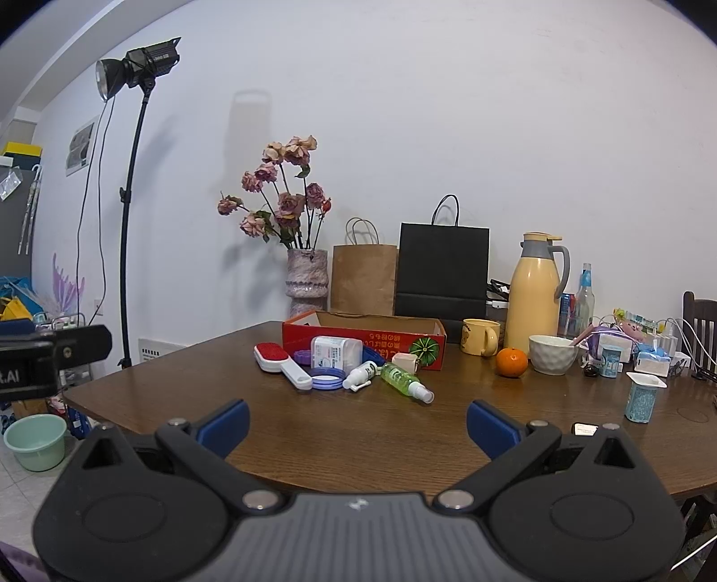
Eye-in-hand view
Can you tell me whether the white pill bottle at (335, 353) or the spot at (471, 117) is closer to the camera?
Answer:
That's the white pill bottle at (335, 353).
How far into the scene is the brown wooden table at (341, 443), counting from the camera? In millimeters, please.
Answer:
352 millimeters, roughly.
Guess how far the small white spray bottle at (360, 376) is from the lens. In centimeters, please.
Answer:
Somewhere near 52.7 centimeters.
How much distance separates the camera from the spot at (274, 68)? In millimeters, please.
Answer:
It's roughly 1014 millimeters from the lens.
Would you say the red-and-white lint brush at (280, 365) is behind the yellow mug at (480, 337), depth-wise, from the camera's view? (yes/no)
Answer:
No.
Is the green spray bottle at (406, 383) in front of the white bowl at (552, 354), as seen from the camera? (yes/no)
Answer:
Yes.
